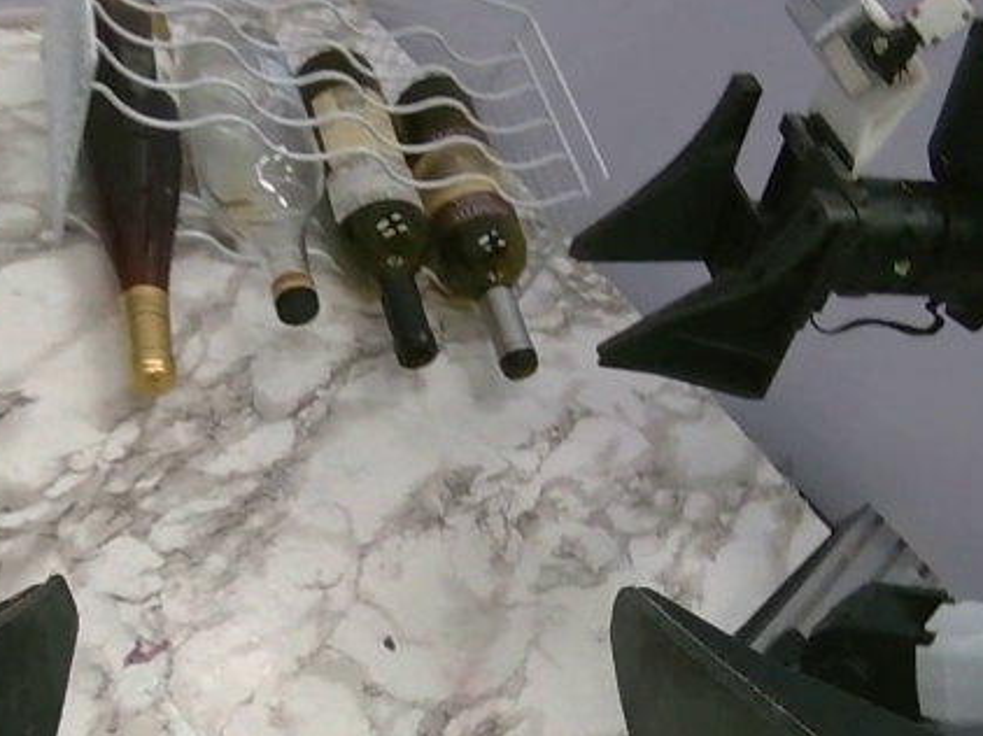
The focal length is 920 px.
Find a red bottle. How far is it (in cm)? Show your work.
Pixel: (136, 201)
Opposite edges: (96, 195), (181, 185)
Size in the image = √((181 - 96)² + (195 - 185)²) = 86 px
Real size ≈ 5.7 cm
Depth = focal length · real size / size in the image = 920 · 5.7 / 86 = 61.0 cm
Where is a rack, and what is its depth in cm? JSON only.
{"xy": [331, 17], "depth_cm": 91.3}
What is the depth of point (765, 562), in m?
0.749
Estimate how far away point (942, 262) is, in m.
0.428
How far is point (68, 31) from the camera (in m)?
0.571
